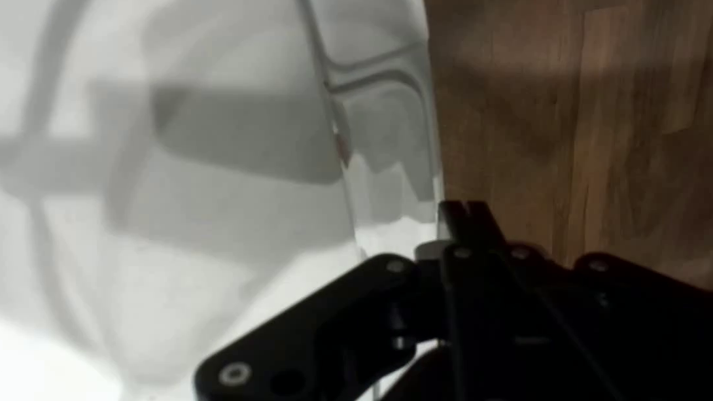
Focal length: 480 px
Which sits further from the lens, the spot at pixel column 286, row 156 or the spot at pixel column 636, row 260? The spot at pixel column 636, row 260
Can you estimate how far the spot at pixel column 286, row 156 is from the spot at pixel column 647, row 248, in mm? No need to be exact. 1311 millimetres
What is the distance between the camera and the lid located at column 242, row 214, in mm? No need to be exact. 152 millimetres
